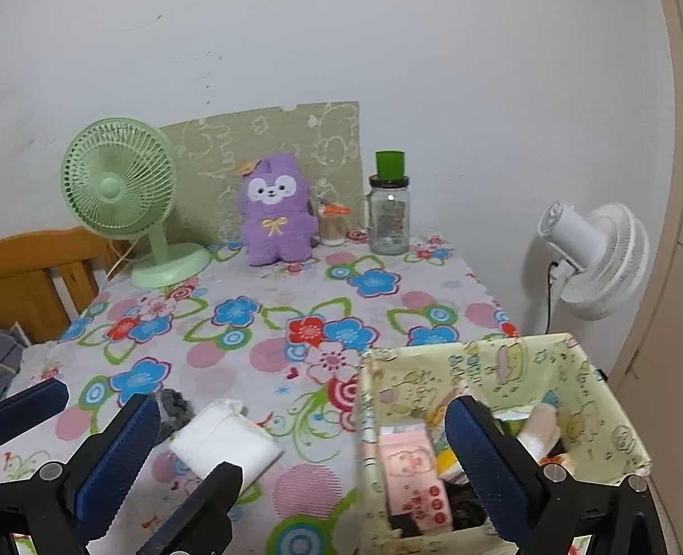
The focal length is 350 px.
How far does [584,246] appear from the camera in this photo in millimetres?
615

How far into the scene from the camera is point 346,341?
0.42m

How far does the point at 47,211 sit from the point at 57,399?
824 millimetres

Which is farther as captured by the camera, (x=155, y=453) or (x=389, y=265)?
(x=389, y=265)

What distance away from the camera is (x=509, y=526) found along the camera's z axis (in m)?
0.06

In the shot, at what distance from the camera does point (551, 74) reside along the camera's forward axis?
609mm

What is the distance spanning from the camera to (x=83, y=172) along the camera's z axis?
42.0cm

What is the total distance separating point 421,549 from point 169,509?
8.66 inches

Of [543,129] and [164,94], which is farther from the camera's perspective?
[543,129]

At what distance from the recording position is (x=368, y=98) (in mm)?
634

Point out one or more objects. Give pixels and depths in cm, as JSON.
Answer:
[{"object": "pale yellow cartoon-print fabric box", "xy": [500, 381], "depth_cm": 26.8}]

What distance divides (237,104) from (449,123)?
442mm

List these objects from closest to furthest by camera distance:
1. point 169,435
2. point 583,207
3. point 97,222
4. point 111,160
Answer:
point 169,435 → point 111,160 → point 97,222 → point 583,207

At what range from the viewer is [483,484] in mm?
78

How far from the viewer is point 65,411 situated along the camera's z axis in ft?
0.99

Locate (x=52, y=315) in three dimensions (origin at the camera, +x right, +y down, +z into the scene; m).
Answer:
(-0.827, 0.095, 0.736)

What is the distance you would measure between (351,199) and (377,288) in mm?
272

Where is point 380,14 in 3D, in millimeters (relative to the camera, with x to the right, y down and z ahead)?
(96, -530, 547)
